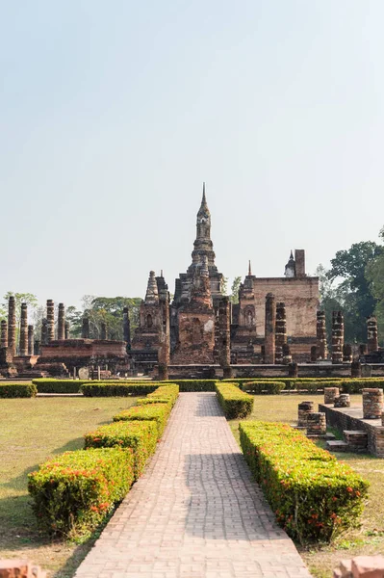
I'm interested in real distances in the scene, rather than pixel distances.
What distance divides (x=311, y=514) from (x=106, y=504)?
2006mm

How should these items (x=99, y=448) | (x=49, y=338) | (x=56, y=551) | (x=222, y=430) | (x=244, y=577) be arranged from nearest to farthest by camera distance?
1. (x=244, y=577)
2. (x=56, y=551)
3. (x=99, y=448)
4. (x=222, y=430)
5. (x=49, y=338)

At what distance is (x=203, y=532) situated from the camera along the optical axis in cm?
620

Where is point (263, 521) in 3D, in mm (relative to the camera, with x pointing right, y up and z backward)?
(710, -2318, -6688)

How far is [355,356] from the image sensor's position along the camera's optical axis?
1610 inches

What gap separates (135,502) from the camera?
7.64 meters

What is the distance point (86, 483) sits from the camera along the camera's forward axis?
21.0 ft

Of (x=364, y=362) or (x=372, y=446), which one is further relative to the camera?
(x=364, y=362)

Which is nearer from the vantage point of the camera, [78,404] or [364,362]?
[78,404]

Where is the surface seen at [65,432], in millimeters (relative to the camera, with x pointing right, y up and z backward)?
(-2684, -3043, -14273)

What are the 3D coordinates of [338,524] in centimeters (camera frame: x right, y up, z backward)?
(135, -216, -616)

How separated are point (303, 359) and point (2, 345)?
69.0ft

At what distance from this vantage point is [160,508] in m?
7.31

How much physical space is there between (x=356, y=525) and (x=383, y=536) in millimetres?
300

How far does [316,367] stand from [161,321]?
8.91 m

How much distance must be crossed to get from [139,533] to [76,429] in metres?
8.83

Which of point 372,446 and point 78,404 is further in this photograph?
point 78,404

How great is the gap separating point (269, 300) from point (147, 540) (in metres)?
30.4

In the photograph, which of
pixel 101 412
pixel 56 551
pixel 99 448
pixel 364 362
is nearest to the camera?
pixel 56 551

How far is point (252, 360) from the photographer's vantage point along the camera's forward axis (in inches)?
1708

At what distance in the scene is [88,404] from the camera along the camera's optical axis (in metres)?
21.7

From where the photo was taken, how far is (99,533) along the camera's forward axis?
6.48m

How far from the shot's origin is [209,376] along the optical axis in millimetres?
30156
